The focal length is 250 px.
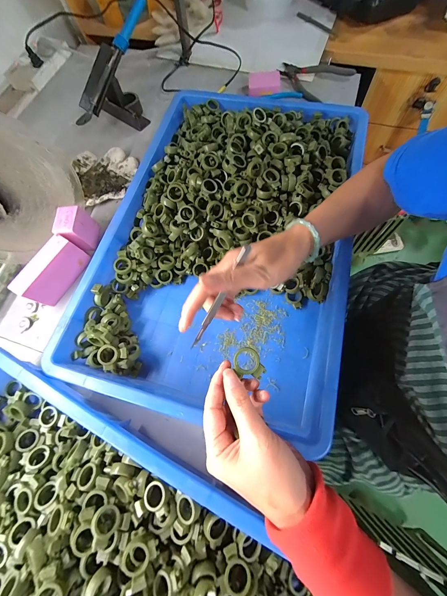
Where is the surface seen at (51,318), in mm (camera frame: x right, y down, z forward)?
(-299, 33, 462)

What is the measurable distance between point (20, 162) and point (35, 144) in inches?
1.97

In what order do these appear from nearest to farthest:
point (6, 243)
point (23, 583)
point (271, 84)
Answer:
1. point (23, 583)
2. point (6, 243)
3. point (271, 84)

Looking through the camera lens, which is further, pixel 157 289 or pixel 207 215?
pixel 157 289

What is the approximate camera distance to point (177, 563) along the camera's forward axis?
0.291m

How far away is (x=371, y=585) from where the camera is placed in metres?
0.206

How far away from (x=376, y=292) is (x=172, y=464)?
42.8 cm

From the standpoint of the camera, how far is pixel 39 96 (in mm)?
712

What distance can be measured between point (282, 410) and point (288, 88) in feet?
2.307

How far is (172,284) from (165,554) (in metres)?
0.331

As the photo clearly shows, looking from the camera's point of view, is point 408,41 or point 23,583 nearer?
point 23,583

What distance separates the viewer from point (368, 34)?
0.585 meters

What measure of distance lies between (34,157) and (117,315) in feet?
1.052

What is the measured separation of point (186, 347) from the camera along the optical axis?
40.7 cm

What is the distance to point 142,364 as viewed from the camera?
0.407m

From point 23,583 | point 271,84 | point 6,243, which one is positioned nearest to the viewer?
point 23,583

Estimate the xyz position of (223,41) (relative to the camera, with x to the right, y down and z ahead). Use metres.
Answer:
(0.000, -0.717, 0.647)

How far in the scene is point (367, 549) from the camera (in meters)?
0.223

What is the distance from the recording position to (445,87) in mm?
573

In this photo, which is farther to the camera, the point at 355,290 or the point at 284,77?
the point at 284,77

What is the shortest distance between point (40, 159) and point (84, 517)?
1.736ft

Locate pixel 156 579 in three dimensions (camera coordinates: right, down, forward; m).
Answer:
(-0.067, 0.287, 0.289)

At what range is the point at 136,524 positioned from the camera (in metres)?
0.304
